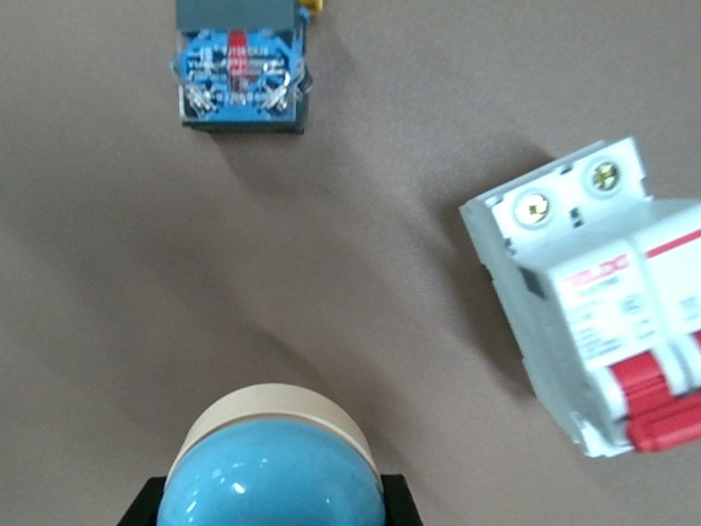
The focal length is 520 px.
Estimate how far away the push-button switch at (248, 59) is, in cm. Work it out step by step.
Actual size: about 3.5 cm
Endpoints: (176, 57), (306, 61)
Size in pixels = sqrt((306 - 176)^2 + (61 - 57)^2) = 130 px
Depth = focal length * actual size / size in pixels = 520 * 3.5 / 130 = 14.0 cm
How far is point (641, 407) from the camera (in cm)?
10.7
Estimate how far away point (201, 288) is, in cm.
17.9
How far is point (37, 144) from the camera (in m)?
0.173
